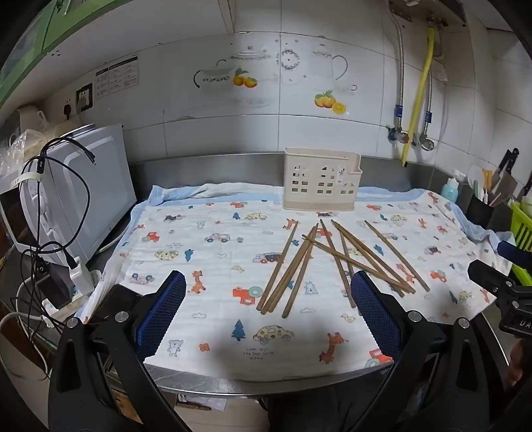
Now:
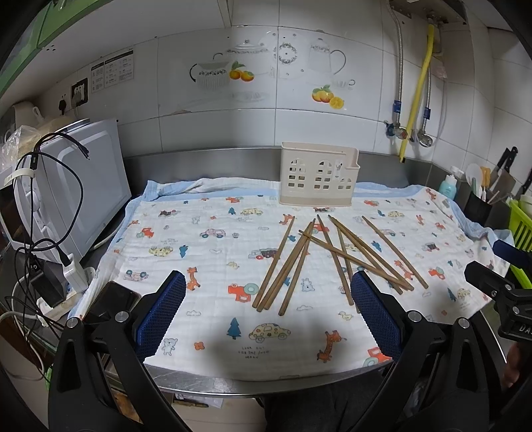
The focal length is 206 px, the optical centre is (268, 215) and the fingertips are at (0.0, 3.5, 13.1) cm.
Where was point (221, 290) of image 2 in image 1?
[226, 293]
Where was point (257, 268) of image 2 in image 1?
[261, 271]
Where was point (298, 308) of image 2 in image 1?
[301, 310]
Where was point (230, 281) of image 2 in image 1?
[235, 284]
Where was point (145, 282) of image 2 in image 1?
[151, 286]
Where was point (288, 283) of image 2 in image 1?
[291, 286]
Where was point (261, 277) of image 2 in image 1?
[265, 281]
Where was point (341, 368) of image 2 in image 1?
[343, 369]
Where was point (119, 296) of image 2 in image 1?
[125, 298]
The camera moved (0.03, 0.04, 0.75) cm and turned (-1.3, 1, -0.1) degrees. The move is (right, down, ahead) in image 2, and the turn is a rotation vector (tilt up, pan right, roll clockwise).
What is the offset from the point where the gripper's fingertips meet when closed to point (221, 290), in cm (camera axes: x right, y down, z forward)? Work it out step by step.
In image 1: (226, 293)
Lens distortion: small
With the camera's turn undone = (226, 293) rotated by (1.3, -1, 0.1) degrees = (222, 288)
Shift in y = 288 - 290 = -2 px, too small to triangulate
Depth by eye ≈ 28.4 cm
Right of the camera ≈ -6.9 cm
Down from the camera ≈ 11.1 cm
Offset = (right, down, depth) - fingertips = (-6.9, 11.1, 28.4) - (0.0, 3.5, 13.1) = (-6.9, 7.6, 15.3) cm
Between the fingers? no
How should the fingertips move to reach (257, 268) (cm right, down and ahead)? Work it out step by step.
In image 1: (261, 271)
Lens distortion: small
With the camera's turn undone = (261, 271) rotated by (1.3, -1, 0.1) degrees = (257, 266)
Shift in y = 266 - 268 = -2 px, too small to triangulate
Depth by eye ≈ 32.7 cm
Right of the camera ≈ -1.8 cm
Down from the camera ≈ 8.7 cm
Offset = (right, down, depth) - fingertips = (-1.8, 8.7, 32.7) - (0.0, 3.5, 13.1) = (-1.8, 5.2, 19.6) cm
Between the fingers? no
